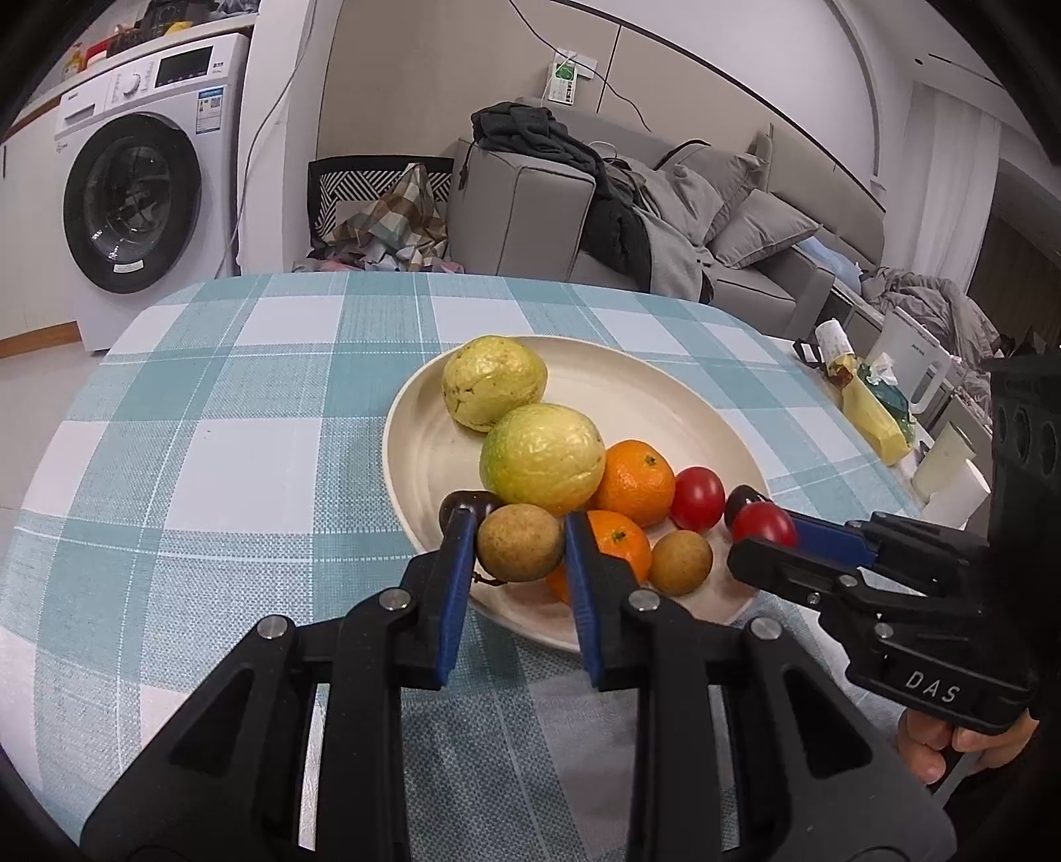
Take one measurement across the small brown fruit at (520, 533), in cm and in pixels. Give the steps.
Real size ≈ 2.4 cm
Opposite edges: (520, 502), (520, 583)
Size in the image = 583 - 502 = 81 px
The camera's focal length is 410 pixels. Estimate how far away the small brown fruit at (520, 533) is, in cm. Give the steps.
Distance = focal length * real size / size in the image = 410 * 2.4 / 81 = 12.1 cm
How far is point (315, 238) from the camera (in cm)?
126.3
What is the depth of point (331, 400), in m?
0.21
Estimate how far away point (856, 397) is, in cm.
49.8
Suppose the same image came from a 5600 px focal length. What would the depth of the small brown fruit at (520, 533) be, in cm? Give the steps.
Distance = focal length * real size / size in the image = 5600 * 2.4 / 81 = 165.9 cm
